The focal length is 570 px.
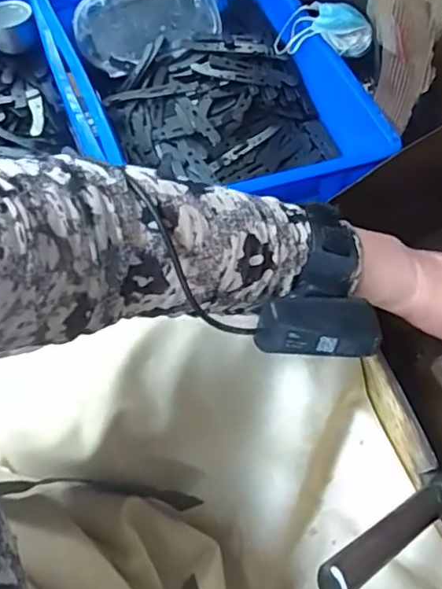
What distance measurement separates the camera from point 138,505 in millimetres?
430

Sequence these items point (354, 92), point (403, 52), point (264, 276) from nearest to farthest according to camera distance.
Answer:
point (264, 276)
point (403, 52)
point (354, 92)

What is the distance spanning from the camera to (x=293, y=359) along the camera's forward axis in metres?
0.43

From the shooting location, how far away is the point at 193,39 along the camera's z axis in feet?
2.47

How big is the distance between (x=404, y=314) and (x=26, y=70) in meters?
0.60

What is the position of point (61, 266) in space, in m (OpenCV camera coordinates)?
(-0.068, -0.014, 0.257)

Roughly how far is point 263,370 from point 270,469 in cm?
7.5

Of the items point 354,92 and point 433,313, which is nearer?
point 433,313

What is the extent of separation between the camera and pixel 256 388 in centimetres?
44.1

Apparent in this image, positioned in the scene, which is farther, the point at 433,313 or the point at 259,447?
the point at 259,447

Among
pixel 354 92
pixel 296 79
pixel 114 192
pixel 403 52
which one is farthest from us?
pixel 296 79

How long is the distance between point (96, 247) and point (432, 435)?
34.1cm

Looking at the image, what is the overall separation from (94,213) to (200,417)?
227mm

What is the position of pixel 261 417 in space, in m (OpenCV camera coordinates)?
(0.032, 0.090, 0.444)

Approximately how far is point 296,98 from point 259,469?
485 millimetres

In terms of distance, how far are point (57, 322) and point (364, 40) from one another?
1.767 feet

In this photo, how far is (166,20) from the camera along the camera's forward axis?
2.425ft

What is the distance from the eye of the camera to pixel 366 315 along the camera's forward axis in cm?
34.0

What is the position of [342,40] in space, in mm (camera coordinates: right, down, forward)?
(146, -306, 638)

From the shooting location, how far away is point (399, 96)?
1.846 feet

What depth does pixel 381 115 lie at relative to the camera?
59.8cm

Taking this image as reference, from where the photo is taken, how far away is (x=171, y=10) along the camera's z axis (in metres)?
0.73

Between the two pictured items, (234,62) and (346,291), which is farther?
(234,62)
